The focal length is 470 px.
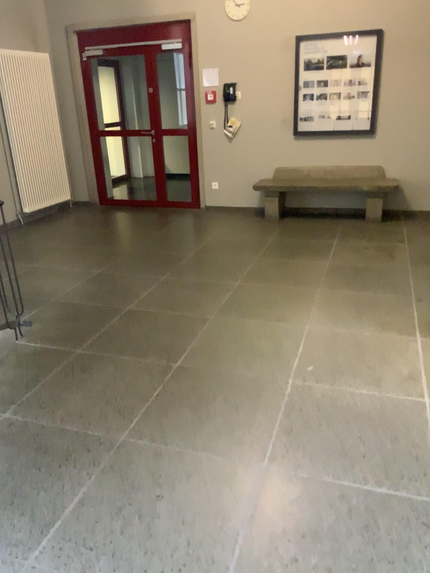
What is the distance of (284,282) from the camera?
3.98 meters

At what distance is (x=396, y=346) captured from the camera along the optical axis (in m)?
2.93

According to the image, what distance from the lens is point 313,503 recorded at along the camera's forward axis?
1.83 metres

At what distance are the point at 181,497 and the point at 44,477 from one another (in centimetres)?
62

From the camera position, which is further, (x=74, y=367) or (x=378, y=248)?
(x=378, y=248)

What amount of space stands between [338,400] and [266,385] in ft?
1.28

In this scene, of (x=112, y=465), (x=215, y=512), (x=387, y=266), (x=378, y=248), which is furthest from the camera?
(x=378, y=248)

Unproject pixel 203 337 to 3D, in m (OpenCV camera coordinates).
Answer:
(-0.07, 0.38, 3.15)

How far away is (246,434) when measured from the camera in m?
2.23

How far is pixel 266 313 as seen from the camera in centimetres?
344

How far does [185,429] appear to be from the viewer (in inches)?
90.1

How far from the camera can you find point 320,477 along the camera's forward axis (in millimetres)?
1963

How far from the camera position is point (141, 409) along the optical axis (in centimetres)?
245

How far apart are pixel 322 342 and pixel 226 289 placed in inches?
43.7

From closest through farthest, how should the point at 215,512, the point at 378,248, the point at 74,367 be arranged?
the point at 215,512 → the point at 74,367 → the point at 378,248

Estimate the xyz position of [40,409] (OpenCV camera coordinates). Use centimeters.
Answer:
(-92, 68, 249)

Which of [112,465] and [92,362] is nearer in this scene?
[112,465]

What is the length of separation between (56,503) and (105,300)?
204 centimetres

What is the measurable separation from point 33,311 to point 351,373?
238cm

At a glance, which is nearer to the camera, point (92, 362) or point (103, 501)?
point (103, 501)

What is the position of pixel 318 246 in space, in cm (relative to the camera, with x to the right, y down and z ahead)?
(107, -35, 485)

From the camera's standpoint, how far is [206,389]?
2.60m

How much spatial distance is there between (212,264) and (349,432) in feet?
8.19
